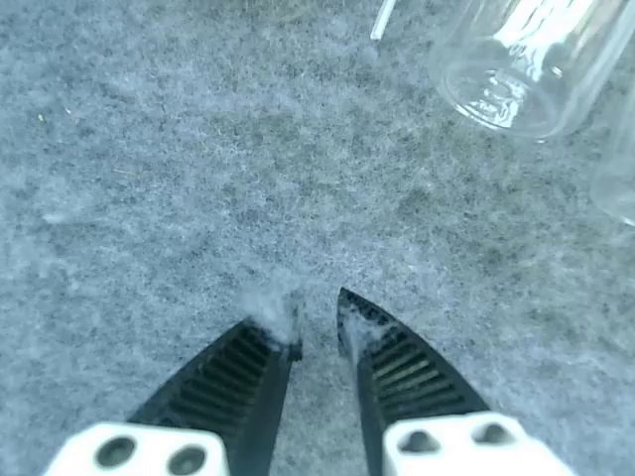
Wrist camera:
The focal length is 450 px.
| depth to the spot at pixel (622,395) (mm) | 129 |
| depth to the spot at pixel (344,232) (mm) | 132 |
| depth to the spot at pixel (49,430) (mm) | 131 |
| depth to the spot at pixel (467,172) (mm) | 132 |
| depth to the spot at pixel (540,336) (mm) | 130 |
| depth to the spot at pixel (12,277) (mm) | 133 |
